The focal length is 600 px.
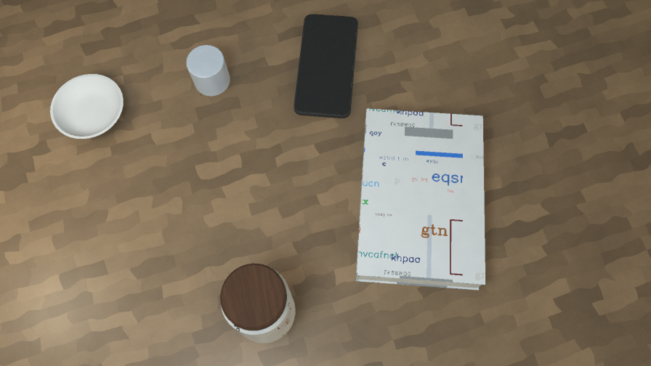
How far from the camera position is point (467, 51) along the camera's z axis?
0.769m

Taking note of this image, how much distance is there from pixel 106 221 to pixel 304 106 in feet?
0.885

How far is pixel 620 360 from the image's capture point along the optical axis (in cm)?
63.6

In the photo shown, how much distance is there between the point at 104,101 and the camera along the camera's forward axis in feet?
2.450

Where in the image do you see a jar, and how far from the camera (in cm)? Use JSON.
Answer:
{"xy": [258, 303], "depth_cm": 55.5}

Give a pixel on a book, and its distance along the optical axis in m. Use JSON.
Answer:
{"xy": [422, 200], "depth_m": 0.666}

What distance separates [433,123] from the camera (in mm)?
699

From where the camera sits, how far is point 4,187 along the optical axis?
0.713 meters

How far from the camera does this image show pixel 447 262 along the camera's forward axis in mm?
642

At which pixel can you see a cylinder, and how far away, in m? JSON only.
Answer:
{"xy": [208, 70], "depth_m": 0.711}

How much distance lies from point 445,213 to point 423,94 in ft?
0.555

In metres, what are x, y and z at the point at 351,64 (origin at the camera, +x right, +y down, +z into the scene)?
(0.032, -0.149, 0.756)

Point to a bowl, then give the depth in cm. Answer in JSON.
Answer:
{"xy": [86, 106], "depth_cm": 74.5}

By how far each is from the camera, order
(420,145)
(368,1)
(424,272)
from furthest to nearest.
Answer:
1. (368,1)
2. (420,145)
3. (424,272)

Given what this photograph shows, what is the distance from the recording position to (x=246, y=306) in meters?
0.553

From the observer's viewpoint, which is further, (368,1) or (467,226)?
(368,1)

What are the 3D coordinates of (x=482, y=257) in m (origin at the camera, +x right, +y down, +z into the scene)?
(0.168, 0.080, 0.643)

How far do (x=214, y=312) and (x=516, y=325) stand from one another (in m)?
0.329

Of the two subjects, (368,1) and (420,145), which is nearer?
(420,145)

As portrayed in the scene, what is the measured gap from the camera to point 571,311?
0.655 metres

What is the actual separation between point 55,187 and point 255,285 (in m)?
0.310
